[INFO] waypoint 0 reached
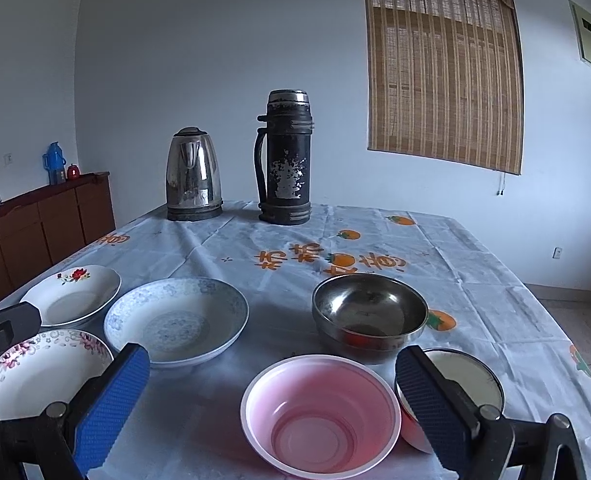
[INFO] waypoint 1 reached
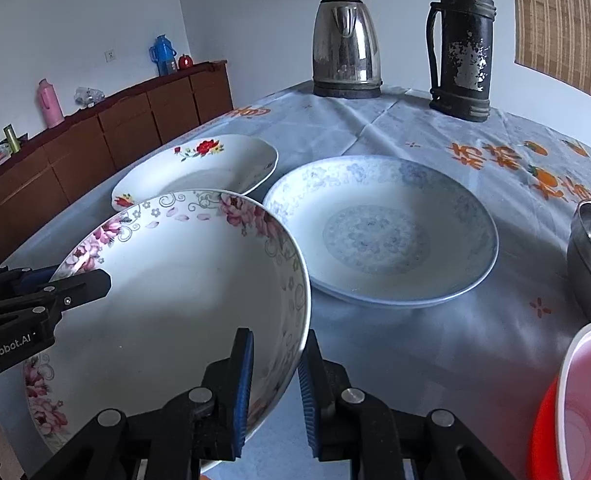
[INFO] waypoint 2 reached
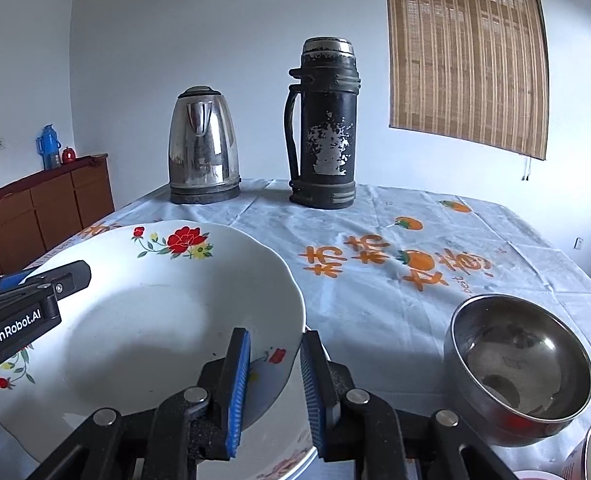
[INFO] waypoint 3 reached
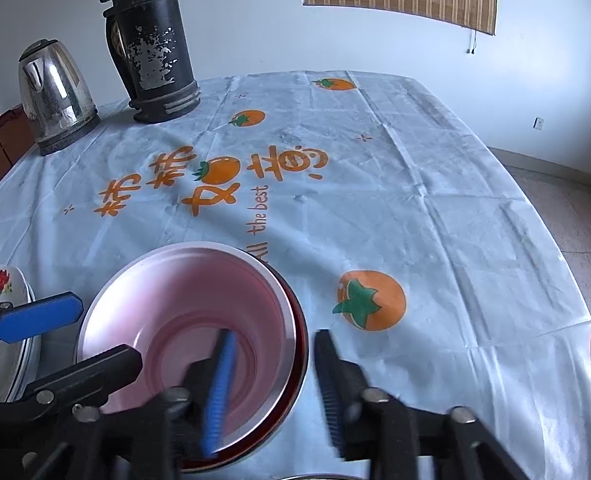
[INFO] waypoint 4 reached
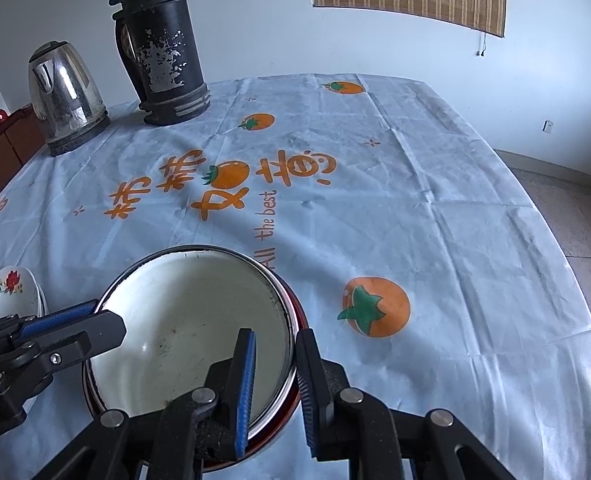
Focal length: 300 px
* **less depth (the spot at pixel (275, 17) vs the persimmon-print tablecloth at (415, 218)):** persimmon-print tablecloth at (415, 218)
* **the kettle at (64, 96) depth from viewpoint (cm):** 41.4
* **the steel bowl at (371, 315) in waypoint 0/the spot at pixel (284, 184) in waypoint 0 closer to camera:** steel bowl at (371, 315) in waypoint 0
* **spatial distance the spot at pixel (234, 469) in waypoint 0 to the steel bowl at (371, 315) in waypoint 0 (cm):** 21.5
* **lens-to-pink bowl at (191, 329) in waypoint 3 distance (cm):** 17.9
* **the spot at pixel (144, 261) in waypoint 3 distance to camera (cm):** 15.8
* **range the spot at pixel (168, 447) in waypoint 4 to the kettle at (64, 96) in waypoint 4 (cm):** 65.6
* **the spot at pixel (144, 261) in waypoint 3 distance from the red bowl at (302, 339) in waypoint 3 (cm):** 10.1
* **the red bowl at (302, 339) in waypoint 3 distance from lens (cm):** 12.8
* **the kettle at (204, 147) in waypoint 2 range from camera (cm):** 56.7
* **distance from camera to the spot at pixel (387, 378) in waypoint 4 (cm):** 17.5
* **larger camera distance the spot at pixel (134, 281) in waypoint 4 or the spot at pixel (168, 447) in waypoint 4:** spot at pixel (134, 281) in waypoint 4
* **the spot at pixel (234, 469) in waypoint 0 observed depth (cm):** 17.6
